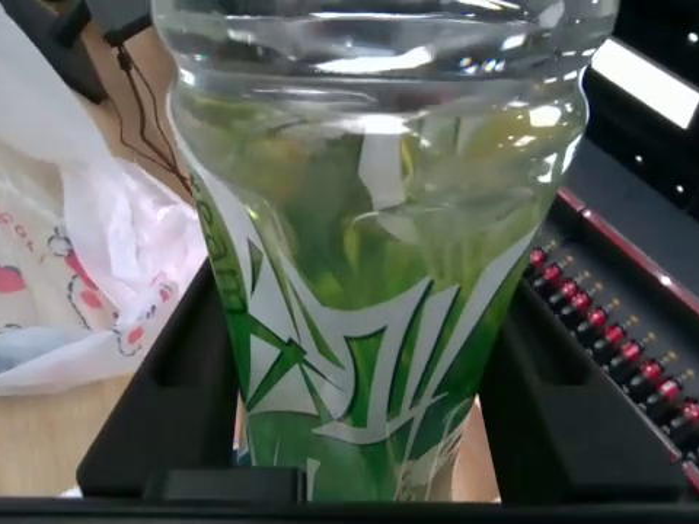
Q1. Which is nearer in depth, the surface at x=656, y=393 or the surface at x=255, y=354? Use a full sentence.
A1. Between the surface at x=656, y=393 and the surface at x=255, y=354, the lens is nearest to the surface at x=255, y=354.

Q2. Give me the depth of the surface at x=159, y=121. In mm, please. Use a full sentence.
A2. The surface at x=159, y=121 appears at a camera distance of 731 mm.

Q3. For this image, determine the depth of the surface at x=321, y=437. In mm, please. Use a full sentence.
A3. From the viewpoint of this photo, the surface at x=321, y=437 is 90 mm away.

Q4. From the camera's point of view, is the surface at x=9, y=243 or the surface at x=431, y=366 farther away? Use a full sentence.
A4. Between the surface at x=431, y=366 and the surface at x=9, y=243, the one lying at greater depth is the surface at x=9, y=243.

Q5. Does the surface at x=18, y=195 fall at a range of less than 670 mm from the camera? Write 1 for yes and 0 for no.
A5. 1

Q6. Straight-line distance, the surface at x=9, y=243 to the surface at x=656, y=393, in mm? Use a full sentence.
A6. The actual distance between the surface at x=9, y=243 and the surface at x=656, y=393 is close to 2100 mm.

